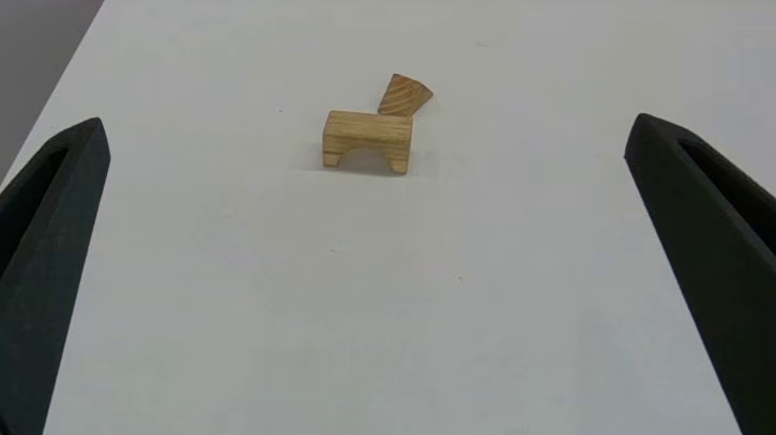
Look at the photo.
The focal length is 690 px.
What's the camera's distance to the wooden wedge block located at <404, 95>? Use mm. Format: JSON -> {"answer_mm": 536}
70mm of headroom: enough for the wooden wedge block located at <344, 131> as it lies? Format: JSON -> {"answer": true}
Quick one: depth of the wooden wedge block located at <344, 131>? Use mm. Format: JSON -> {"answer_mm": 478}
